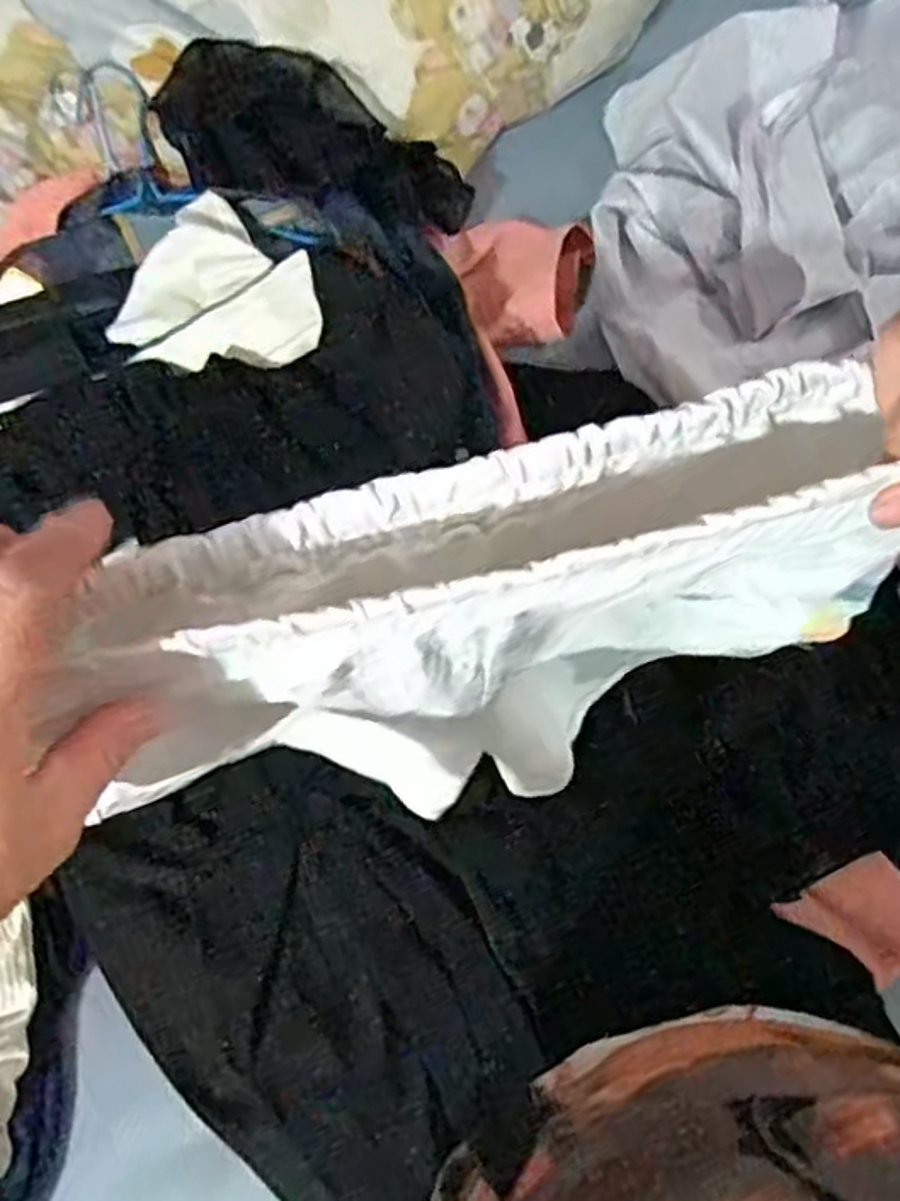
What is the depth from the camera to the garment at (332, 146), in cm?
79.6
